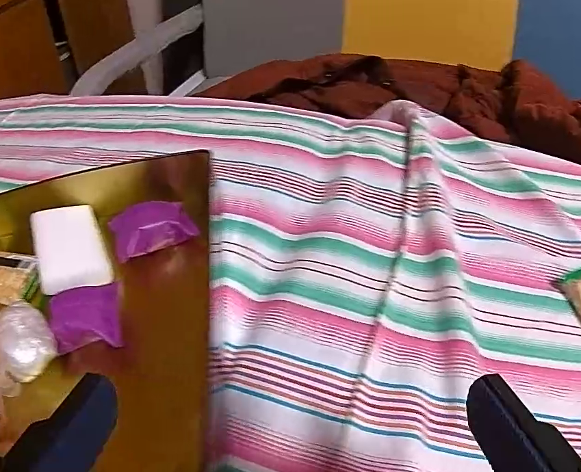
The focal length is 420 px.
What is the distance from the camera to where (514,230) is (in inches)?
12.65

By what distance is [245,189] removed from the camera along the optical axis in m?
0.377

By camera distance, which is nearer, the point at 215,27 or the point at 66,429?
the point at 66,429

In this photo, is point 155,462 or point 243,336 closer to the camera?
point 155,462

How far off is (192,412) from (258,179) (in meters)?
0.223

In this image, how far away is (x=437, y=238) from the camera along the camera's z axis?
300 millimetres

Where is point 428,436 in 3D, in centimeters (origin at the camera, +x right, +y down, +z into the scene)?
(7.8, 11.2, 21.0)

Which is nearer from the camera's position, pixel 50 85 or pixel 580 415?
pixel 580 415

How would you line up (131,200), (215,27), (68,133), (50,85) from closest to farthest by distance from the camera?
(131,200), (68,133), (215,27), (50,85)

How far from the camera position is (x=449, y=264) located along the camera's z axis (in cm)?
28.1

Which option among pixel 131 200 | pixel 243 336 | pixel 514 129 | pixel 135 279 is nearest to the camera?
pixel 243 336

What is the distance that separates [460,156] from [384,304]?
0.209 metres

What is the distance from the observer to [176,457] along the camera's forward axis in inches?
8.29

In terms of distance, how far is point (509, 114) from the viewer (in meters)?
0.612

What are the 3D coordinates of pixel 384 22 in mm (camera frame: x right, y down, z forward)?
(205, -471, 825)

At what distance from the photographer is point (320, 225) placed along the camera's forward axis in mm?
334

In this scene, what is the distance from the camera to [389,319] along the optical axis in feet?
0.880

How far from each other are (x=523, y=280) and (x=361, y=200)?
0.490 feet

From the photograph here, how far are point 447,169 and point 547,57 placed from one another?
62.5cm

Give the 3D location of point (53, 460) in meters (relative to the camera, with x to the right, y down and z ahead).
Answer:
(-0.049, 0.046, 0.068)

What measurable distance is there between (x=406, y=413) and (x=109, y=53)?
4.881ft

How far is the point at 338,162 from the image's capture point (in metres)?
0.397

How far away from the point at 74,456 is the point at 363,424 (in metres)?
0.177
